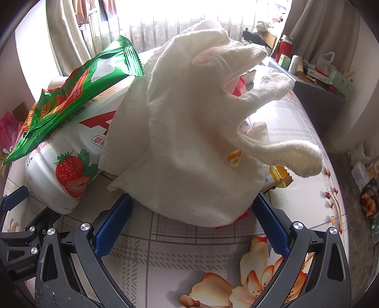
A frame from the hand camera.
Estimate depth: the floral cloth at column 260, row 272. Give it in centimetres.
6.9 centimetres
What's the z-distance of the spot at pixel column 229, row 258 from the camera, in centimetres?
8.7 centimetres
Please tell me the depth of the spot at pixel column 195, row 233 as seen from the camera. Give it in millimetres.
98 millimetres
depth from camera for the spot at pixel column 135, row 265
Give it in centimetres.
8.0 centimetres
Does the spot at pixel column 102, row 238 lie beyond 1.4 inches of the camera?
yes
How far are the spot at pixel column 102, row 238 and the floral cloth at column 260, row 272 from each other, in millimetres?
105 millimetres
